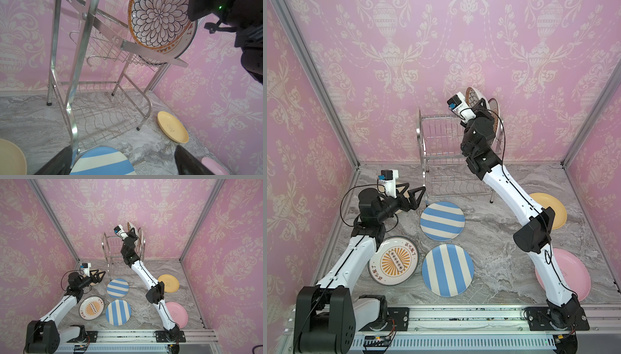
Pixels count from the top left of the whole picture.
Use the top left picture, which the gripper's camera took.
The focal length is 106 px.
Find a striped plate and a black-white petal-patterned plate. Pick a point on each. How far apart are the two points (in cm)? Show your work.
Striped plate: pixel (102, 168), depth ≈ 31.3 cm
Black-white petal-patterned plate: pixel (158, 23), depth ≈ 32.2 cm
Gap across the image ≈ 44.1 cm
Depth gap = 32.2 − 31.3 = 0.9 cm
Total distance = √(gap across the image² + depth gap²) = √(44.1² + 0.9²) = 44.1 cm
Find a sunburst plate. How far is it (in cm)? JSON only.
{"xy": [190, 35], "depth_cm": 30.7}
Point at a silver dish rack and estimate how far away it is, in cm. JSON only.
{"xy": [74, 90], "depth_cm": 21.3}
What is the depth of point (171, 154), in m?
0.476
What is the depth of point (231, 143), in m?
0.617
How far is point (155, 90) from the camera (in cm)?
97.1
